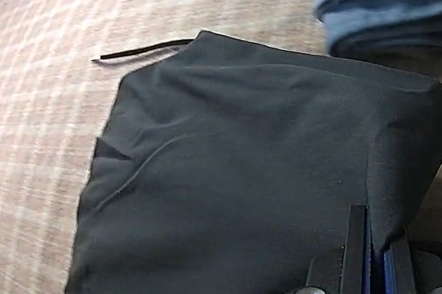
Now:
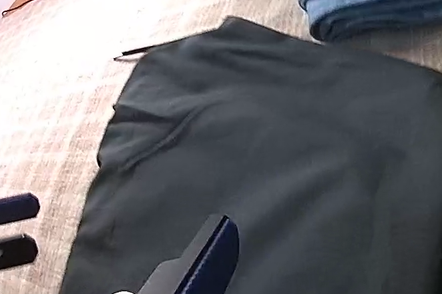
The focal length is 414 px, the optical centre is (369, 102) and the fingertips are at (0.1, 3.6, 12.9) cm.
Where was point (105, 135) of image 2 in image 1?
[93, 155]
